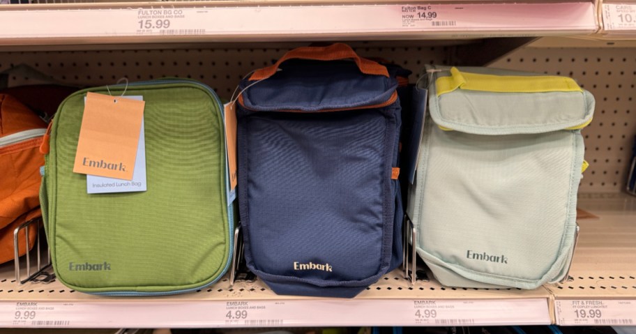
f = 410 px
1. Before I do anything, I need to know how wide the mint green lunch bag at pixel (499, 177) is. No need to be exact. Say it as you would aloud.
One hundred seventy-eight millimetres.
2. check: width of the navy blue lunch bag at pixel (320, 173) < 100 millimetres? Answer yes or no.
No.
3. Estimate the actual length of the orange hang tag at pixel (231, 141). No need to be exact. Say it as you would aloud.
One hundred millimetres.
